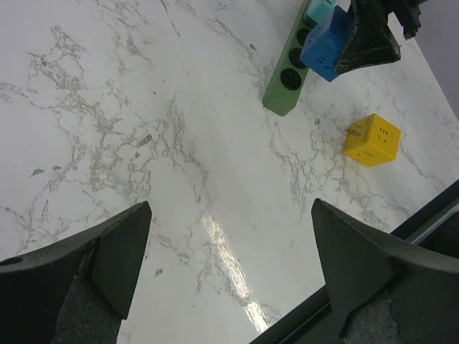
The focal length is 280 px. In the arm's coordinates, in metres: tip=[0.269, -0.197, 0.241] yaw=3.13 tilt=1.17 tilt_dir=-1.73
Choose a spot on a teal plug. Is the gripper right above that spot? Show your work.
Teal plug: at (318, 10)
Going straight down, the gripper lands at: (175, 231)
Offset right in the image ≈ 0.195 m
Offset up in the image ≈ 0.341 m
Image right, in the arm's axes = (cos(yaw), sin(yaw)) = (cos(3.13), sin(3.13)) = (-1.000, 0.012)
Image up, in the arm's axes = (-sin(yaw), cos(yaw)) = (-0.012, -1.000)
Move = offset right × image right + offset up × image up = 0.195 × (-1.000, 0.012) + 0.341 × (-0.012, -1.000) = (-0.199, -0.339) m
Goal = tip + move = (0.269, -0.197) + (-0.199, -0.339) = (0.070, -0.536) m
Distance to move = √((-0.199)² + (-0.339)²) = 0.393 m
Lined up (within 0.02 m)? 0.393 ≥ 0.02, so no
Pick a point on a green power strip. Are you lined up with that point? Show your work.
Green power strip: at (281, 97)
Going straight down, the gripper lands at: (175, 231)
Offset right in the image ≈ 0.144 m
Offset up in the image ≈ 0.200 m
Image right, in the arm's axes = (cos(yaw), sin(yaw)) = (cos(3.13), sin(3.13)) = (-1.000, 0.012)
Image up, in the arm's axes = (-sin(yaw), cos(yaw)) = (-0.012, -1.000)
Move = offset right × image right + offset up × image up = 0.144 × (-1.000, 0.012) + 0.200 × (-0.012, -1.000) = (-0.146, -0.198) m
Goal = tip + move = (0.269, -0.197) + (-0.146, -0.198) = (0.123, -0.395) m
Distance to move = √((-0.146)² + (-0.198)²) = 0.246 m
Lined up (within 0.02 m)? 0.246 ≥ 0.02, so no
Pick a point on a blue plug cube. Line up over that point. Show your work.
Blue plug cube: at (325, 42)
Going straight down, the gripper lands at: (175, 231)
Offset right in the image ≈ 0.160 m
Offset up in the image ≈ 0.231 m
Image right, in the arm's axes = (cos(yaw), sin(yaw)) = (cos(3.13), sin(3.13)) = (-1.000, 0.012)
Image up, in the arm's axes = (-sin(yaw), cos(yaw)) = (-0.012, -1.000)
Move = offset right × image right + offset up × image up = 0.160 × (-1.000, 0.012) + 0.231 × (-0.012, -1.000) = (-0.163, -0.229) m
Goal = tip + move = (0.269, -0.197) + (-0.163, -0.229) = (0.106, -0.426) m
Distance to move = √((-0.163)² + (-0.229)²) = 0.281 m
Lined up already (within 0.02 m)? 0.281 ≥ 0.02, so no
